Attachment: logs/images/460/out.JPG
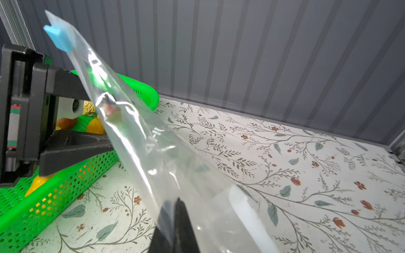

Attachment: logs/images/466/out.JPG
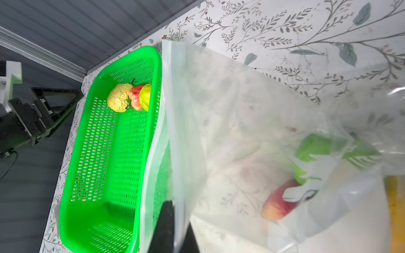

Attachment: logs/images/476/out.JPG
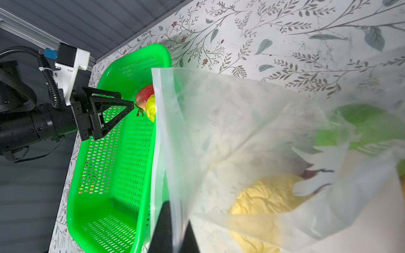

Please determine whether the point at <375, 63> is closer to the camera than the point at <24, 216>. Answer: Yes.
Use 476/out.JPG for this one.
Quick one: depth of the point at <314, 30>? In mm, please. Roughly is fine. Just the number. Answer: 283
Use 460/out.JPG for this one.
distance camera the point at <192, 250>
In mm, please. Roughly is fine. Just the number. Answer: 65
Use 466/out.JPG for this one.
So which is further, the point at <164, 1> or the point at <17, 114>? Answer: point at <164, 1>
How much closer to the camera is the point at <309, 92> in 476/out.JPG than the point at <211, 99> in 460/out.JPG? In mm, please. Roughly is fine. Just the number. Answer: 290
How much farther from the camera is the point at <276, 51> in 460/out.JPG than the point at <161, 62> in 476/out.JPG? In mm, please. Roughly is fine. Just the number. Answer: 89
